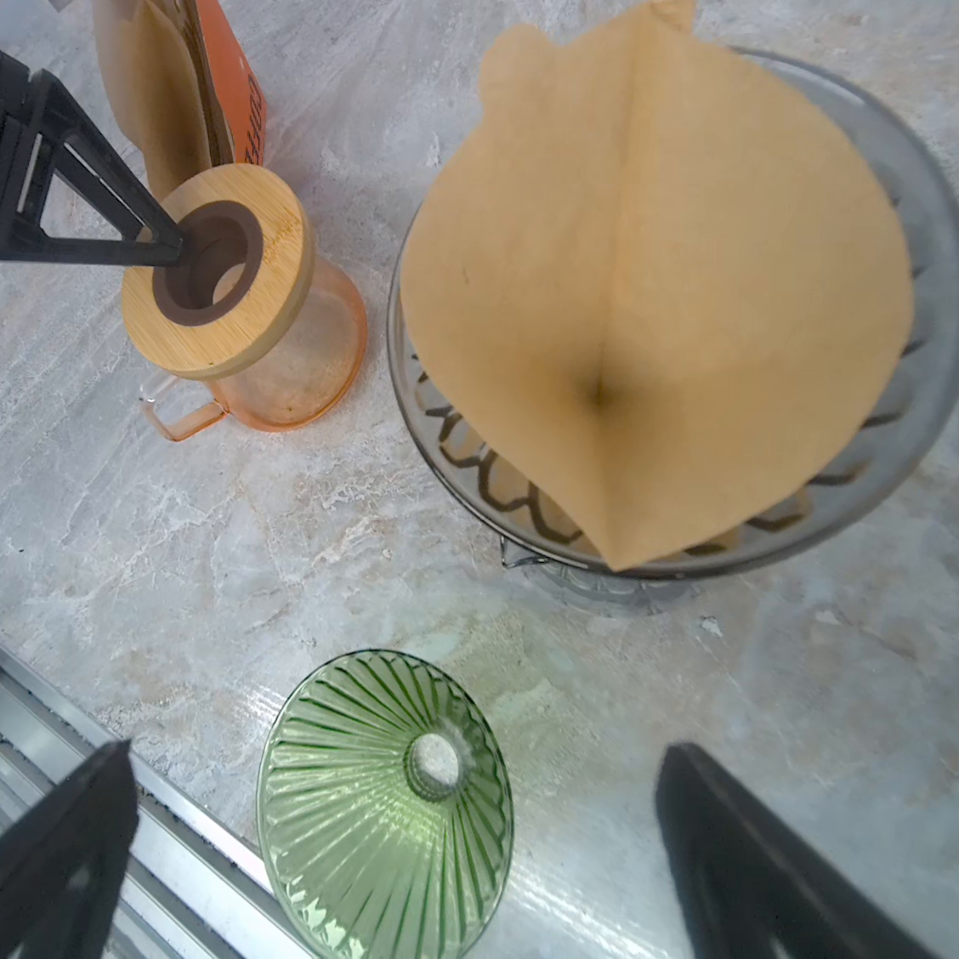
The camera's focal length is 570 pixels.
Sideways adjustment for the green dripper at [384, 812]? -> Around 0.004 m left.
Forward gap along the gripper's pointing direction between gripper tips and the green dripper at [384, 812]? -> Roughly 0.095 m.
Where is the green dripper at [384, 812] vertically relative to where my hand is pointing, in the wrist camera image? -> It's 0.158 m down.
